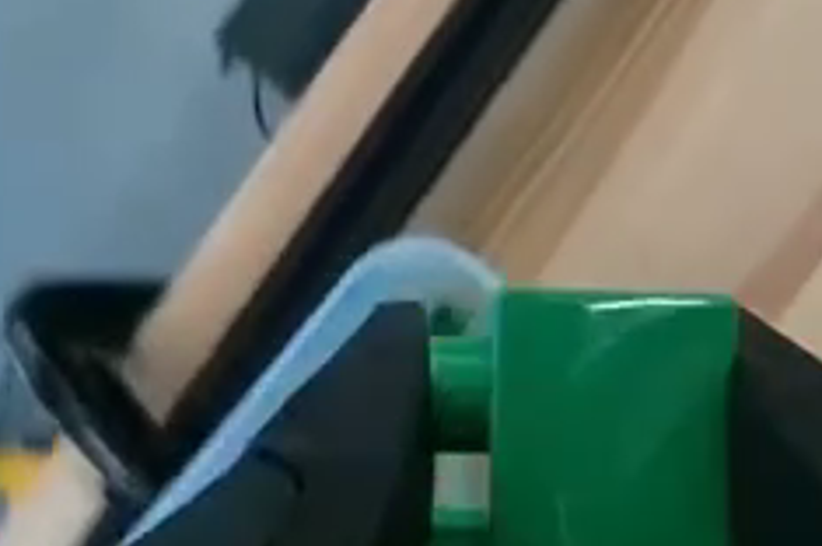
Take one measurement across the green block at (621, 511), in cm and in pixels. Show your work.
Real size: about 1.8 cm
Endpoints: (491, 511), (725, 511)
Apparent size = 725 - 491 = 234 px
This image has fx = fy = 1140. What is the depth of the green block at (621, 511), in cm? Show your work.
Depth = focal length * real size / apparent size = 1140 * 1.8 / 234 = 8.8 cm
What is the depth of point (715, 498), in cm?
8.5
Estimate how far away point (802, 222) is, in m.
0.293
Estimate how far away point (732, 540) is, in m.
0.083
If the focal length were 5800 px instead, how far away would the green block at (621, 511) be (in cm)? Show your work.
Depth = focal length * real size / apparent size = 5800 * 1.8 / 234 = 44.6 cm
